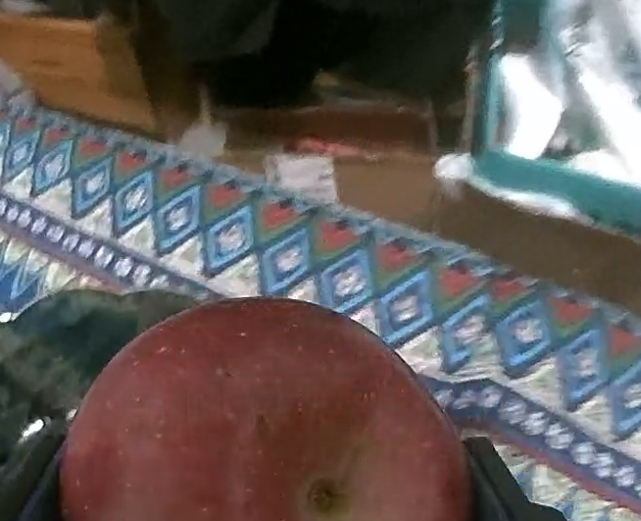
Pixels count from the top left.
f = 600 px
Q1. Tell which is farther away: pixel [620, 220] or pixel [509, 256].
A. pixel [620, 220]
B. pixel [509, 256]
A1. B.

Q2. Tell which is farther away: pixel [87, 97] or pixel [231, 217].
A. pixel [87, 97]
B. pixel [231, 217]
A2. A.

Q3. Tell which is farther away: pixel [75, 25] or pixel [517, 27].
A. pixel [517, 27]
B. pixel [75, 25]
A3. B.

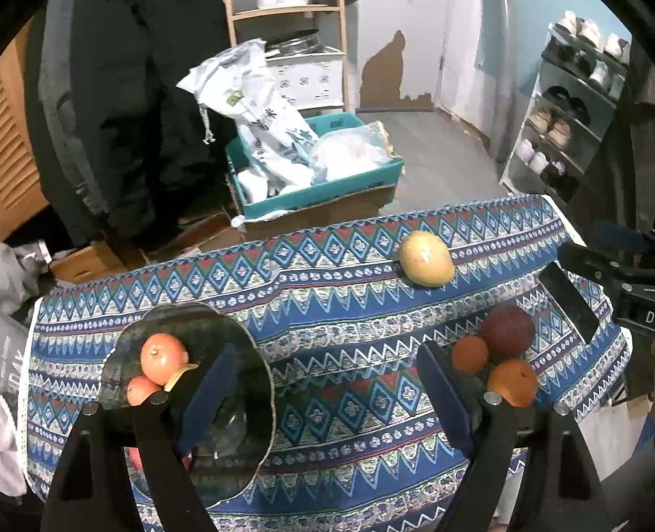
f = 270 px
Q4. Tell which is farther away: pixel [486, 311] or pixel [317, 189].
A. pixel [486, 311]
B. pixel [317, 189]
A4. B.

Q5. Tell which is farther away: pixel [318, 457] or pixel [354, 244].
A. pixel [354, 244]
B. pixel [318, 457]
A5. A.

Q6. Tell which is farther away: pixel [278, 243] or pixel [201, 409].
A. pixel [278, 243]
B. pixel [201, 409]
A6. A.

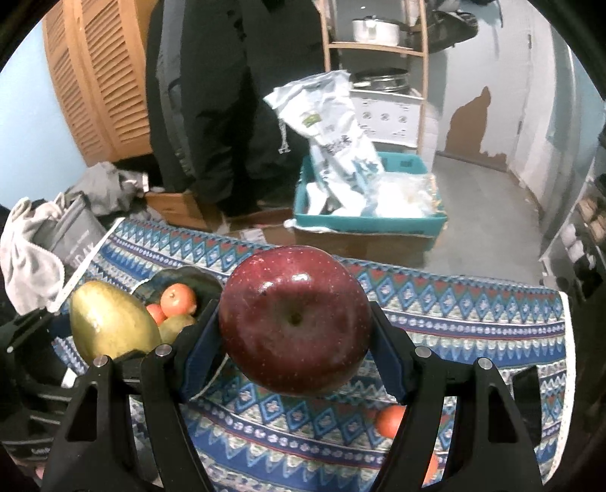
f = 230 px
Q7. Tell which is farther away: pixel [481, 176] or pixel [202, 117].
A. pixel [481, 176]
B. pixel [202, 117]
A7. A.

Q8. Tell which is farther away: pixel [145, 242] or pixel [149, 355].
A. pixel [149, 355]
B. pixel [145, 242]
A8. B.

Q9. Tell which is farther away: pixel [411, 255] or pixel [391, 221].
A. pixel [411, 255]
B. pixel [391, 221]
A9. A.

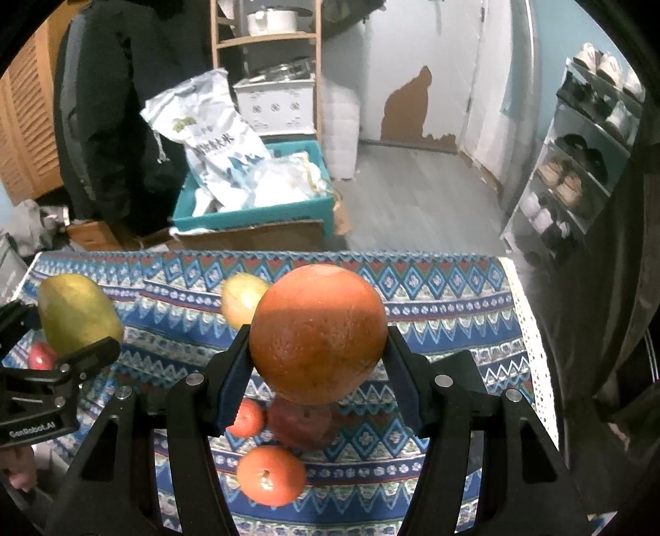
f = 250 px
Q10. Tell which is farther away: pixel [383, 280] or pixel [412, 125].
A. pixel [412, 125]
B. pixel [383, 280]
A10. A.

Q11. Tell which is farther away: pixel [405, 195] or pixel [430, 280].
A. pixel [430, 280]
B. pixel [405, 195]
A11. B.

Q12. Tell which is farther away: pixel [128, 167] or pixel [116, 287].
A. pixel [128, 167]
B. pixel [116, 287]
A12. A.

